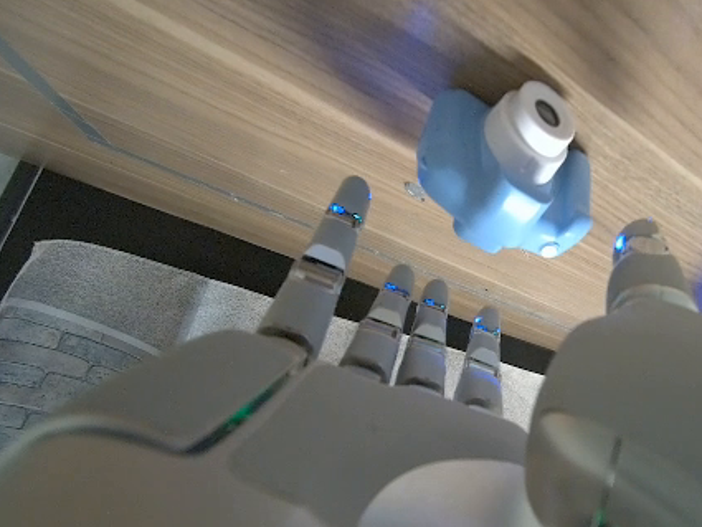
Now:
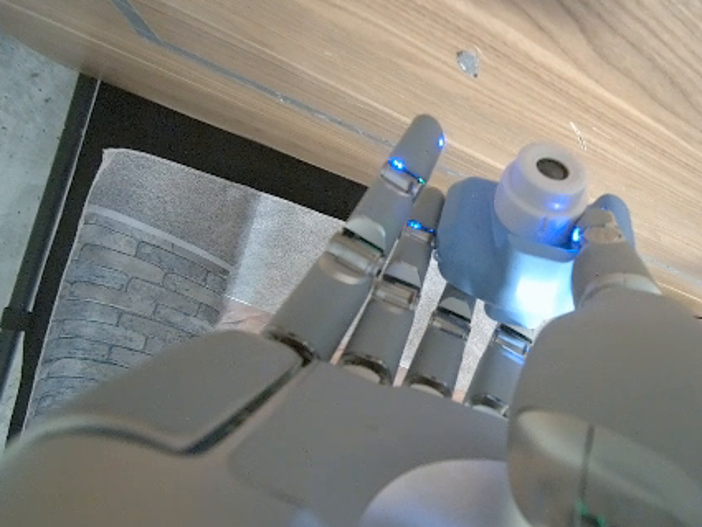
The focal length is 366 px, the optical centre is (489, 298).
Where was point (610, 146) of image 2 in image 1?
[549, 257]
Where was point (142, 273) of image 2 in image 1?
[63, 367]
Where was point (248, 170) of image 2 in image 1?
[199, 258]
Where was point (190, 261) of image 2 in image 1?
[122, 353]
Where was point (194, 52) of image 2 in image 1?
[147, 157]
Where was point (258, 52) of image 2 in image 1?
[213, 163]
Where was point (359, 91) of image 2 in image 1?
[314, 200]
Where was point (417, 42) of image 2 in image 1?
[367, 172]
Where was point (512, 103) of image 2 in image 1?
hidden
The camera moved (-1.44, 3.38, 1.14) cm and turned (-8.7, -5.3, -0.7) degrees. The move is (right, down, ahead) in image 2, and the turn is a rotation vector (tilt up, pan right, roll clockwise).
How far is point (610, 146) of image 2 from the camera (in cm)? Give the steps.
In image 1: (549, 257)
Lens distortion: small, but non-square pixels can throw off triangulation
Depth by eye ≈ 29.7 cm
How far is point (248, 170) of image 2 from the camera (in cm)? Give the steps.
In image 1: (199, 258)
Lens distortion: small, but non-square pixels can throw off triangulation
Depth by eye ≈ 59.2 cm
